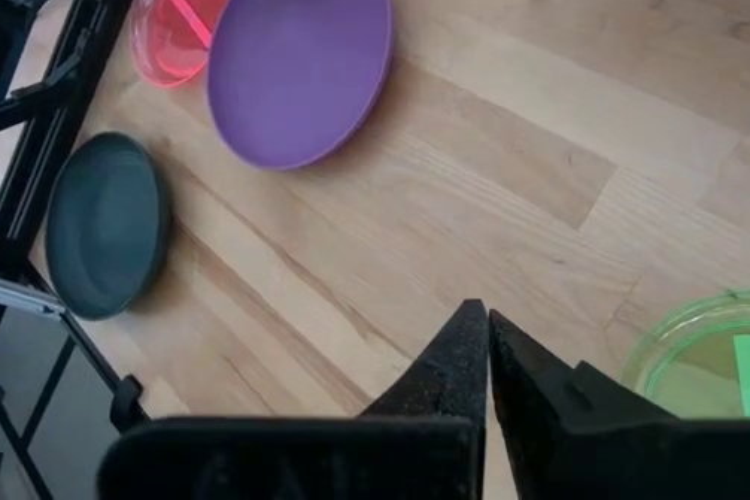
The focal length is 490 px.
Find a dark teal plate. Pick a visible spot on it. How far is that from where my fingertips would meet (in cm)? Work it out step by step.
Where the fingertips would meet: pixel (479, 317), depth ≈ 10.9 cm
Dark teal plate: pixel (109, 209), depth ≈ 51.9 cm
Forward = object depth - fingertip depth = 51.9 - 10.9 = 41.0 cm
Right of the fingertips ≈ -36.0 cm
Down from the fingertips ≈ -4.6 cm
Total distance = √(forward² + right² + down²) = √(41.0² + (-36.0)² + (-4.6)²) = 54.8 cm
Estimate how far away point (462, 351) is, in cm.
7.9
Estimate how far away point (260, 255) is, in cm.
42.7
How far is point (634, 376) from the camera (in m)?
0.288
